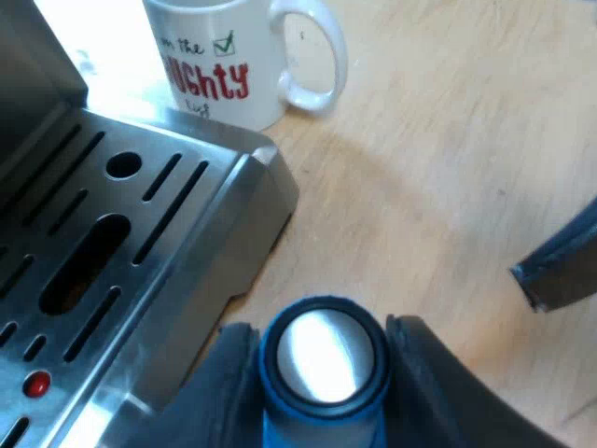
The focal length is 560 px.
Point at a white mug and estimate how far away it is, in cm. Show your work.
Position in the image: (229, 57)
Opposite edges: (163, 65), (347, 65)
Span in the image = 347 - 163 = 184 px
Real span ≈ 11.3 cm
Distance = focal length · real span / span in the image = 560 · 11.3 / 184 = 34.4 cm
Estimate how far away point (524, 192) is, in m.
0.333
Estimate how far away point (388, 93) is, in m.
0.393
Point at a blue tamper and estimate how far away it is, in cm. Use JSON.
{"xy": [317, 359], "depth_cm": 10.4}
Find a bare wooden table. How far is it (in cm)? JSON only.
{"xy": [448, 168], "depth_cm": 34.9}
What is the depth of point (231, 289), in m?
0.277
